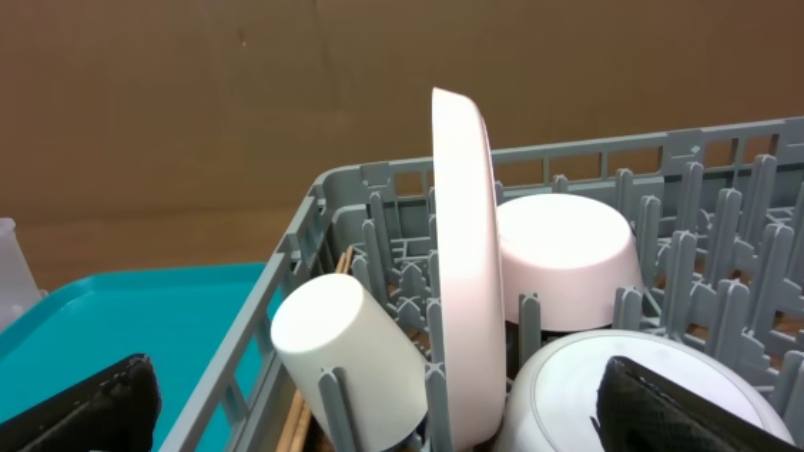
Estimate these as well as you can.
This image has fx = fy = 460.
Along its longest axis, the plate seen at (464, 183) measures 143 millimetres.
